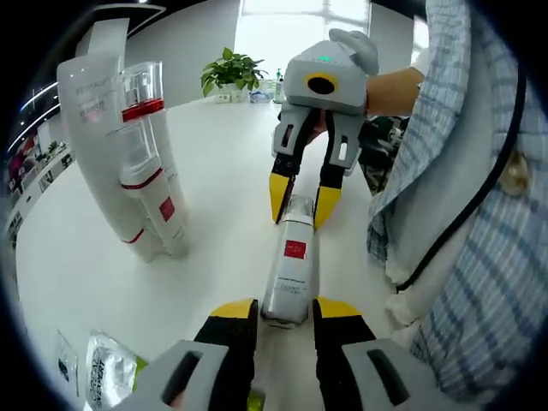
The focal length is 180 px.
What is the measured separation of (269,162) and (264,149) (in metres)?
0.06

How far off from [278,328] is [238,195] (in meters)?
0.16

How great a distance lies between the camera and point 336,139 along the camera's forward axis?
0.534ft

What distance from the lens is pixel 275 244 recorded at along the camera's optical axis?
169 mm

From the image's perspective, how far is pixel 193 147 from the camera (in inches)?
13.20

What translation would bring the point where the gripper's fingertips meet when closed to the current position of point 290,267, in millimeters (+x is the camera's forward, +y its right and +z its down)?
(8, 9, -12)

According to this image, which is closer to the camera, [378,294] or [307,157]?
[378,294]

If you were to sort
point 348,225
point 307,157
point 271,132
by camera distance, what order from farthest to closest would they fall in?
point 271,132 → point 307,157 → point 348,225

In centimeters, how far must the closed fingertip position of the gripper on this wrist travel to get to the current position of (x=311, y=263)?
3.2

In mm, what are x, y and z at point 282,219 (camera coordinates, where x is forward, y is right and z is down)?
(174, 1, 3)

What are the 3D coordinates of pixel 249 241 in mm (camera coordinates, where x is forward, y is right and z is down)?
(169, -31, 24)

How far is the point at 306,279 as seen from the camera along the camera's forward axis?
0.13m

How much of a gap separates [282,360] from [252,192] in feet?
0.62

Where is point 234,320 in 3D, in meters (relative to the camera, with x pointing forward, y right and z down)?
(0.078, -0.024, 0.052)

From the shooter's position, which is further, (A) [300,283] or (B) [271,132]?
(B) [271,132]

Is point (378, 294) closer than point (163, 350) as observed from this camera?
No

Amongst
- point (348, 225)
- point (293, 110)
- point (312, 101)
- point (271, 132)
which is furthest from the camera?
point (271, 132)

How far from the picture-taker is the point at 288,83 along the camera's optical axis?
132mm

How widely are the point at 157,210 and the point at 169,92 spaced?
3.00 m

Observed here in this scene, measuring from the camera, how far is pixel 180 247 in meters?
0.15

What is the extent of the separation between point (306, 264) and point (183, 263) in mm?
108

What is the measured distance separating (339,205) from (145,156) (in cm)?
21.2

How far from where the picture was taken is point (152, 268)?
0.436 feet

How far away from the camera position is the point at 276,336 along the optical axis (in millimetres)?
108

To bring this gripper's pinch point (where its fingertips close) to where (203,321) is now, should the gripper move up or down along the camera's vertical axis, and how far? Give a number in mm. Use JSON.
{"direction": "down", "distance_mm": 27}

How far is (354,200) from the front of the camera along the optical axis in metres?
0.23

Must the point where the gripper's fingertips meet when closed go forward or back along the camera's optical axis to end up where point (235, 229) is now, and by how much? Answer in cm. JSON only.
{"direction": "forward", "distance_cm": 5.5}
